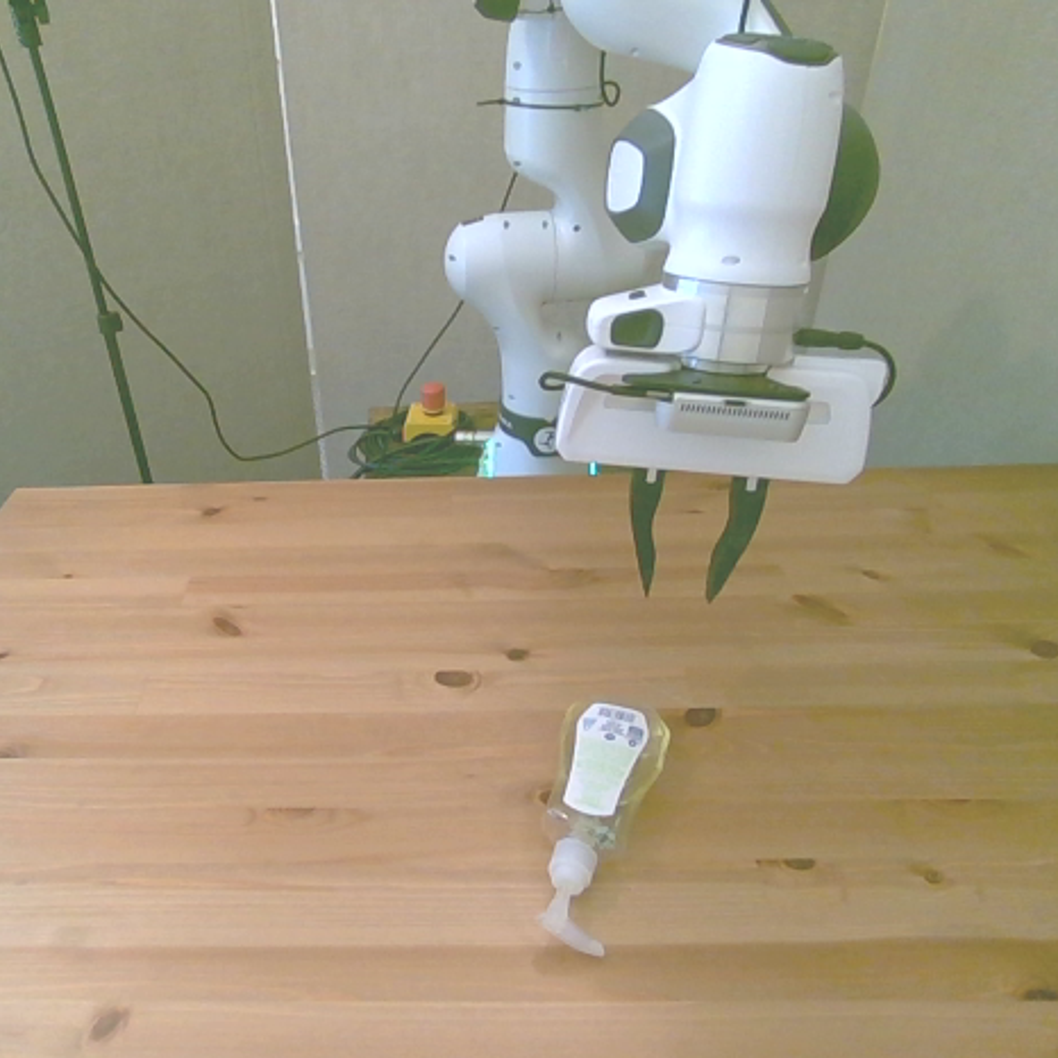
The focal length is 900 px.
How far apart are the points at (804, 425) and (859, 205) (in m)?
0.154
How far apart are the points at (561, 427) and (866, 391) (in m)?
0.187
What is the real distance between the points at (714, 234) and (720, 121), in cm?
6.0
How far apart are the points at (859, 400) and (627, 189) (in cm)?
19.7
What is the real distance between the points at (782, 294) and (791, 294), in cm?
0.7
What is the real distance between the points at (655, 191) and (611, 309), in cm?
7.6
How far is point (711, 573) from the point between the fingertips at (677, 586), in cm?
2.8
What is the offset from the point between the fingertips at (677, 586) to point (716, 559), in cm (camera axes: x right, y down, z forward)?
2.0, -2.0, -2.4
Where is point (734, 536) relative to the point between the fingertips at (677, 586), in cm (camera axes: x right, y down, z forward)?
2.9, -3.6, -3.3
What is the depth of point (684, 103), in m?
0.540
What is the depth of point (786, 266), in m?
0.518
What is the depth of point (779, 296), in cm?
52.2
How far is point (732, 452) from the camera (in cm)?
58.5
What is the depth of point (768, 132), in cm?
48.7
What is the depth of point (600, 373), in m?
0.571
